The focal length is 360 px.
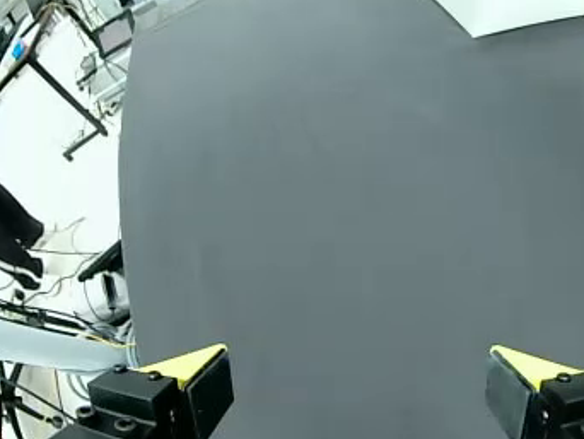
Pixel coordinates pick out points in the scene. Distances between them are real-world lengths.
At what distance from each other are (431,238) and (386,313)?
10.6 cm

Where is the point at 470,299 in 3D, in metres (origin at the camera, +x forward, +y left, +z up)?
(0.368, -0.202, -0.094)

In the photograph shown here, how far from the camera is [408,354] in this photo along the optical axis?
368mm

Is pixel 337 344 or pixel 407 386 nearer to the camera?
pixel 407 386

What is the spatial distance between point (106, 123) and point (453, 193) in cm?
210.8

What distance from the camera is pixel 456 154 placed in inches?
17.25

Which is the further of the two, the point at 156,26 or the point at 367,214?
the point at 156,26

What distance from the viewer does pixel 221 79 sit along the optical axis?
0.625 metres

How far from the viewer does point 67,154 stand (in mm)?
1930

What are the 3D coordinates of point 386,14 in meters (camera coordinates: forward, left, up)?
(0.580, -0.162, 0.389)

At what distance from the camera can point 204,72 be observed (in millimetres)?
650

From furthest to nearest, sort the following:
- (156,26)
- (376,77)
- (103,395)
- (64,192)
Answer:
(64,192) > (156,26) > (376,77) > (103,395)

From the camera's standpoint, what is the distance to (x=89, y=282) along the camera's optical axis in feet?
3.227

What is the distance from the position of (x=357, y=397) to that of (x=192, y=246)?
30.2 centimetres

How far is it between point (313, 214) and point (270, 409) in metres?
0.253

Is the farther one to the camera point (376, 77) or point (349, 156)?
point (376, 77)

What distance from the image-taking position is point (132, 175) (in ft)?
1.970

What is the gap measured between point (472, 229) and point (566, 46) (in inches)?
16.78

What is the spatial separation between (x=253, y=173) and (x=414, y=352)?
32.7cm

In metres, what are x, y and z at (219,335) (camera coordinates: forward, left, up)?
(0.444, 0.098, -0.148)

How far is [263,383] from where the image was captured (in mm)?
405

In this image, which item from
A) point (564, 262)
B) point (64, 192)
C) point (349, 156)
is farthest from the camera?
point (64, 192)

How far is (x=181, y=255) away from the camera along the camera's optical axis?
1.656 feet
